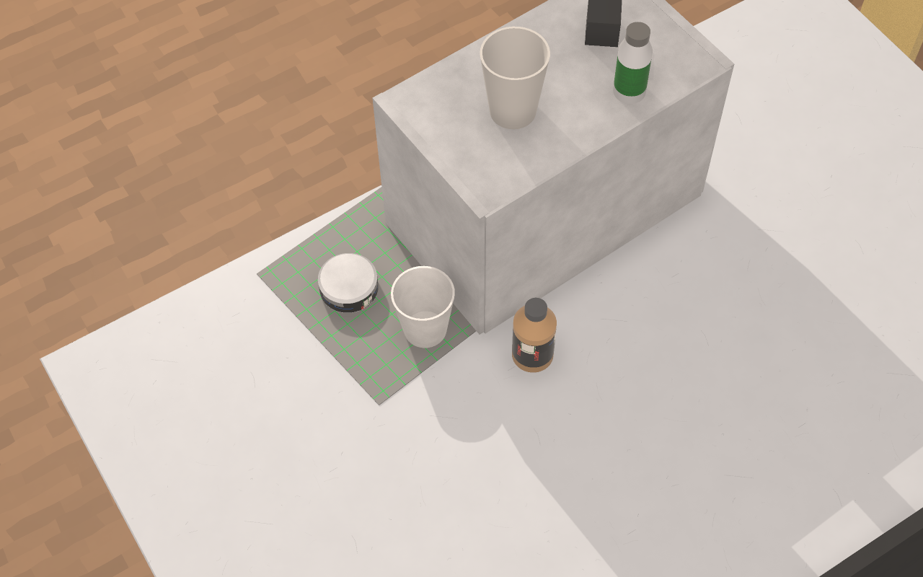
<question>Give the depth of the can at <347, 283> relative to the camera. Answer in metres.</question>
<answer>1.91 m.</answer>
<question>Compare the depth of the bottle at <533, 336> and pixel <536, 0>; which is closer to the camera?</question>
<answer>The bottle at <533, 336>.</answer>
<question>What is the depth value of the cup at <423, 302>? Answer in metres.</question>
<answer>1.90 m.</answer>
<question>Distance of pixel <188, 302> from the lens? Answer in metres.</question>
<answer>1.94 m.</answer>
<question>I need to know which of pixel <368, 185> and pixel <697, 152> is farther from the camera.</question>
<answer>Pixel <368, 185>.</answer>
